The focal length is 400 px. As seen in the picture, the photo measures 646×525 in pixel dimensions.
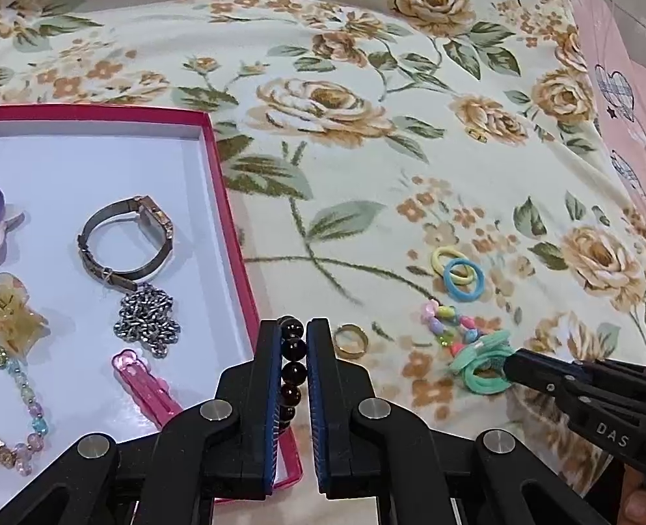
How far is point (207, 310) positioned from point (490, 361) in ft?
0.612

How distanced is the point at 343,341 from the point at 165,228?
0.437 ft

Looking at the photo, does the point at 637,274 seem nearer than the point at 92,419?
No

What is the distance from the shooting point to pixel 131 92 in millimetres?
328

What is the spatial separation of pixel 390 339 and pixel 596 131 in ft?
2.178

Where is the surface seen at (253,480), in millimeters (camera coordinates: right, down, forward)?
(-12, 39, 63)

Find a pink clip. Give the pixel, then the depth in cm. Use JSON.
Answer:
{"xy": [144, 387], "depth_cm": 18.6}

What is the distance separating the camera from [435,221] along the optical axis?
35.2 cm

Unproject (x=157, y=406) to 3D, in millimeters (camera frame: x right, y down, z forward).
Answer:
(-82, 75, 182)

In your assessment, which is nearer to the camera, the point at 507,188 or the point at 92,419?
the point at 92,419

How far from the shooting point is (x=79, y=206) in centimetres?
23.9

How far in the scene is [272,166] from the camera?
331 millimetres

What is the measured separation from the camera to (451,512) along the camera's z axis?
0.050 m

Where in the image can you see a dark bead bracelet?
[292,374]

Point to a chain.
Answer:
(148, 319)

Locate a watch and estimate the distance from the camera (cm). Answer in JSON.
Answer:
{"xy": [125, 241], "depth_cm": 24.1}

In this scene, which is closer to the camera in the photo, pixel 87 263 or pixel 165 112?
pixel 87 263

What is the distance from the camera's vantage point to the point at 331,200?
12.88 inches

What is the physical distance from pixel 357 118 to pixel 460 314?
0.233 m

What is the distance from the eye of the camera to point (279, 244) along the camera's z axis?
11.24 inches

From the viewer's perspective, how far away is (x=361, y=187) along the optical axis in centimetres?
34.5
